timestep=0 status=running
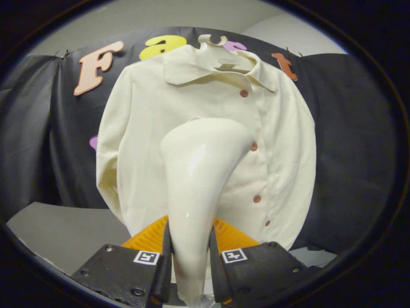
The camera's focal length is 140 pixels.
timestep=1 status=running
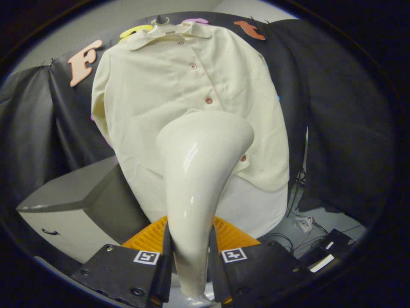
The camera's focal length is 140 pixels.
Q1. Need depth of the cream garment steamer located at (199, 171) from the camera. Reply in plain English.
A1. The cream garment steamer located at (199, 171) has a depth from the camera of 4.1 inches.

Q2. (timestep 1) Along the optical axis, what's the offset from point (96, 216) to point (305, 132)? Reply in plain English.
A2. The distance from the camera to point (305, 132) exceeds that to point (96, 216) by 23.3 inches.

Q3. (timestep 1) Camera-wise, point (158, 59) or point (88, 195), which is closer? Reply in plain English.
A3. Out of point (158, 59) and point (88, 195), closest to the camera is point (88, 195).

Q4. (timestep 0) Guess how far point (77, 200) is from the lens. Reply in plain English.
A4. The distance from the camera to point (77, 200) is 17.0 inches.

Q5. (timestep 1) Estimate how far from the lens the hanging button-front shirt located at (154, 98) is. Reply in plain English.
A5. The range from the camera to the hanging button-front shirt located at (154, 98) is 10.5 inches.

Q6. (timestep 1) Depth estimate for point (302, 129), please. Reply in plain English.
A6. The camera depth at point (302, 129) is 28.6 inches.

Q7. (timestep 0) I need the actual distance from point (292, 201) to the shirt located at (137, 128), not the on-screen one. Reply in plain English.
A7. A string stretched from point (292, 201) to the shirt located at (137, 128) would measure 13.4 inches.

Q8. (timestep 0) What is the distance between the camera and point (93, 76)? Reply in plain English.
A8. From where the picture was taken, point (93, 76) is about 14.9 inches away.

